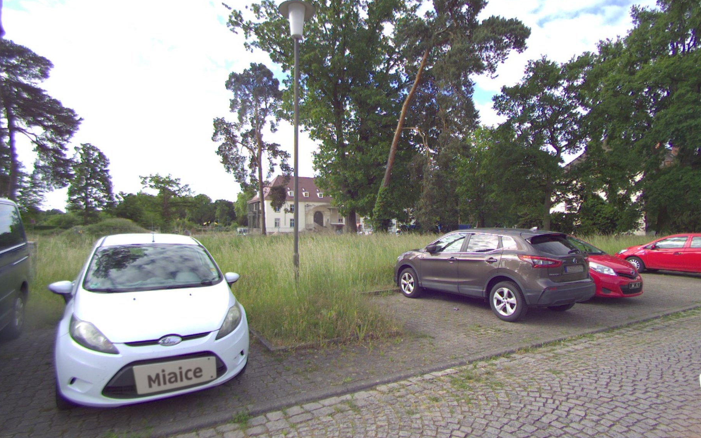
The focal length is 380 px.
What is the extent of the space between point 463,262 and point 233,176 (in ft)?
145

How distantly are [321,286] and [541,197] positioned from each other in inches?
1593

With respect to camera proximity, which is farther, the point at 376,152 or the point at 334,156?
the point at 376,152

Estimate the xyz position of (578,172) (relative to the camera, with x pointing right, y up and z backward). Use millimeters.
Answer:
(19610, 3810, -32748)

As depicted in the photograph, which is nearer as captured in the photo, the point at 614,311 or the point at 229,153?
the point at 614,311

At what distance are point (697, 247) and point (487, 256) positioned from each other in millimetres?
10533

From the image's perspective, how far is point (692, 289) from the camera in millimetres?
9595

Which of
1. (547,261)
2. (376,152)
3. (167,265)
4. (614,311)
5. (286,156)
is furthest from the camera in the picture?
(286,156)

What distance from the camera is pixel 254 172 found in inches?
1950

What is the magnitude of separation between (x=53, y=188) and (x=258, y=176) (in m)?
21.0

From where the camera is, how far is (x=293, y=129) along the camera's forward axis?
6.64 m

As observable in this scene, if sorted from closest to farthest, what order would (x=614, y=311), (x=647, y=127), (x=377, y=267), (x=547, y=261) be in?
1. (x=547, y=261)
2. (x=614, y=311)
3. (x=377, y=267)
4. (x=647, y=127)

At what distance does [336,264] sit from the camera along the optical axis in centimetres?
655

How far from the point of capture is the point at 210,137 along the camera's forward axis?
46776mm

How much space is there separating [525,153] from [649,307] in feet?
92.9

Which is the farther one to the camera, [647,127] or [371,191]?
[647,127]

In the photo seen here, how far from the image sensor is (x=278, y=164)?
47963 mm

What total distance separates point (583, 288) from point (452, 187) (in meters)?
55.2

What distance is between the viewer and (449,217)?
194ft

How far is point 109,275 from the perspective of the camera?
4.99 metres

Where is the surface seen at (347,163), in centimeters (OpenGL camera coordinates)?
(-22, 478, -3430)

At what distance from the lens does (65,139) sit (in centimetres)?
4001

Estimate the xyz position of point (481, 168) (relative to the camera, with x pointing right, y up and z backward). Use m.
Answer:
(18.72, 6.96, -54.54)
